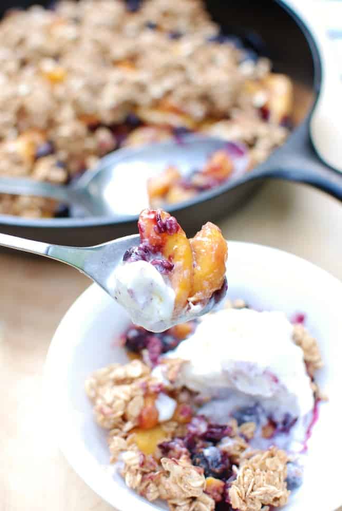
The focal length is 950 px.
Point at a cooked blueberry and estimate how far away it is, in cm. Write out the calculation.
Position in the image: (212, 462)
Opposite edges: (194, 453), (229, 472)
Size in the image = √((229 − 194)² + (472 − 453)²) = 40 px
Real size ≈ 1.7 cm
Distance = focal length × real size ÷ size in the image = 950 × 1.7 ÷ 40 = 40.4 cm
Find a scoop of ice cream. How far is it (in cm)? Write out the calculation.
Position in the image: (247, 362)
Opposite edges: (186, 339), (310, 387)
Size in the image = √((310 − 186)² + (387 − 339)²) = 133 px
Real size ≈ 5.7 cm
Distance = focal length × real size ÷ size in the image = 950 × 5.7 ÷ 133 = 40.7 cm
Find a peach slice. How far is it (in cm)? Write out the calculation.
Position in the image: (170, 250)
Opposite edges: (152, 210), (186, 304)
Size in the image = √((186 − 152)² + (304 − 210)²) = 100 px
Real size ≈ 3.8 cm
Distance = focal length × real size ÷ size in the image = 950 × 3.8 ÷ 100 = 36.1 cm
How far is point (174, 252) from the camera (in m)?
0.37
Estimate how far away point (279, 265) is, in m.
0.43
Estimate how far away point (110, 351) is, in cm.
42.7
